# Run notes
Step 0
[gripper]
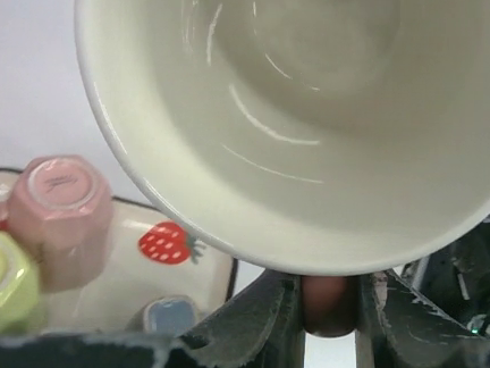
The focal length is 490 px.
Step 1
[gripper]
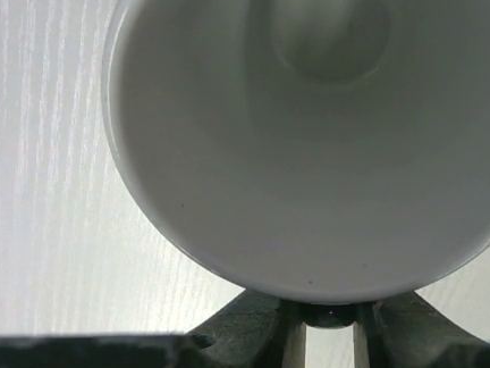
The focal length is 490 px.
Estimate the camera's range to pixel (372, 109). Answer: It's 12.9cm away.
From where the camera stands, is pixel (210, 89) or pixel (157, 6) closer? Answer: pixel (157, 6)
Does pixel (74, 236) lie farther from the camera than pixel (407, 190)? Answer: yes
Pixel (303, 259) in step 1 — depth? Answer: About 8.9cm from the camera.
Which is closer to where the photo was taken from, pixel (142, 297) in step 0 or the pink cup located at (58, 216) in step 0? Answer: Going with the pink cup located at (58, 216) in step 0.
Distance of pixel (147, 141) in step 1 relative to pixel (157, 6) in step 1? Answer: Just about 2.1cm.
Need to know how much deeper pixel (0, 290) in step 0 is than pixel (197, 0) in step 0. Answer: 23.2cm.
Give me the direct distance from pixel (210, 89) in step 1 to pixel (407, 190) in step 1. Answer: approx 4.7cm
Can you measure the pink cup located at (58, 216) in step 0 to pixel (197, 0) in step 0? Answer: Roughly 30.6cm.
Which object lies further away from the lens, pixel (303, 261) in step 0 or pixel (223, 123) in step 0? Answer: Pixel (223, 123) in step 0 lies farther out.
